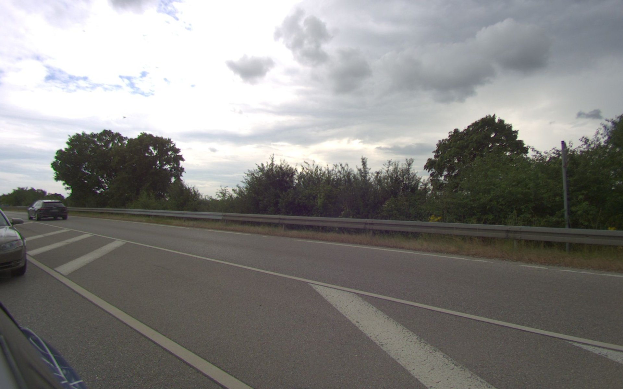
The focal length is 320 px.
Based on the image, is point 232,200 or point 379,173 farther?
point 232,200

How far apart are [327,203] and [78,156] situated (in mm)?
40242

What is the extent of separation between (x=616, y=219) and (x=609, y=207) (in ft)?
2.40

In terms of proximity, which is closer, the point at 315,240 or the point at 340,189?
the point at 315,240

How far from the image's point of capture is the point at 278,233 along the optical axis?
12.6 metres

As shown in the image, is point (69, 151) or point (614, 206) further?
point (69, 151)

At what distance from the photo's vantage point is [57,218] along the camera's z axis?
2227 centimetres

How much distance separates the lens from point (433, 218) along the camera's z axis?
10.5 metres

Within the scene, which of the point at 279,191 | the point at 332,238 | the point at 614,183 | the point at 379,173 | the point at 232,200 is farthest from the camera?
the point at 232,200

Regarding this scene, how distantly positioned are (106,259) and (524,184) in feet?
38.2

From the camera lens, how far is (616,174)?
308 inches

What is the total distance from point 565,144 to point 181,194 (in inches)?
812

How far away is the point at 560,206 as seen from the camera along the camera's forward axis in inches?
322

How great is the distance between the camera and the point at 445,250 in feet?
27.6

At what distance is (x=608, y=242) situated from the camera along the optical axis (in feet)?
22.0

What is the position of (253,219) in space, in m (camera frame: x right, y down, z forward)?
(-2.31, 1.10, 14.21)

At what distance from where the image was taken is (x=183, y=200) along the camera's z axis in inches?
848

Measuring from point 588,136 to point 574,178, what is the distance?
204 cm

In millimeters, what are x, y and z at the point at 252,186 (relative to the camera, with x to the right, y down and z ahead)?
(-2890, -343, 17417)

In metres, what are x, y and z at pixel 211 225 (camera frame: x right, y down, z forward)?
(-4.67, 1.55, 15.91)

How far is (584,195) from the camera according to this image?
7.87 metres

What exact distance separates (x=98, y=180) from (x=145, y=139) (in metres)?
7.94

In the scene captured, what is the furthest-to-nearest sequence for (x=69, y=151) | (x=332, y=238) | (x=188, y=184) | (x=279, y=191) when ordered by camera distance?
(x=69, y=151) → (x=188, y=184) → (x=279, y=191) → (x=332, y=238)
